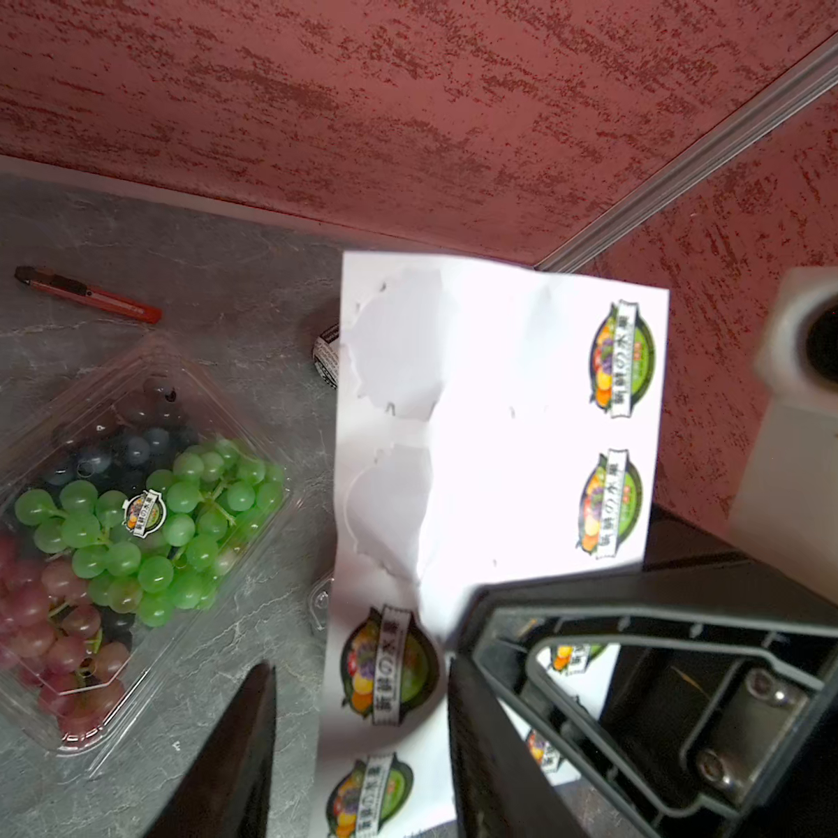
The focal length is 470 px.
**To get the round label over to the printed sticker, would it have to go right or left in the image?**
right

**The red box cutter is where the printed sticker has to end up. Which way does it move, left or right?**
left

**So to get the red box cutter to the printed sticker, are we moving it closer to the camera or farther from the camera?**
closer

